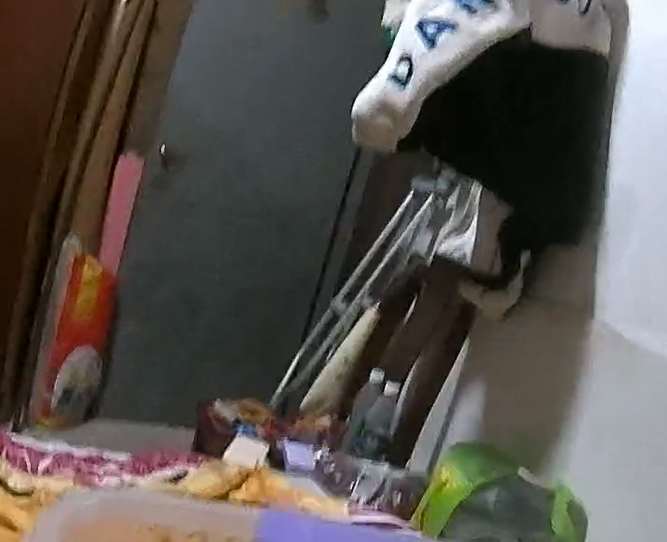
> Tell me the distance from the camera to the spot at pixel (505, 462). Use a full sentence.
The photo places the spot at pixel (505, 462) at a depth of 125.8 centimeters.
> What distance separates the spot at pixel (123, 473) from the camera? Use a full sentence.
The camera is separated from the spot at pixel (123, 473) by 105.8 centimeters.
> Which one is more distant from the lens: the spot at pixel (84, 108) or the spot at pixel (638, 516)? Use a full sentence.
Between the spot at pixel (84, 108) and the spot at pixel (638, 516), the more distant from the lens is the spot at pixel (84, 108).
> Give an estimate of the distance between the spot at pixel (354, 74) and the spot at pixel (505, 462). Use a full sentence.
Measured in 3D, the distance from the spot at pixel (354, 74) to the spot at pixel (505, 462) is 175.5 centimeters.
> The spot at pixel (354, 74) is it farther from camera than the spot at pixel (479, 6)?
yes
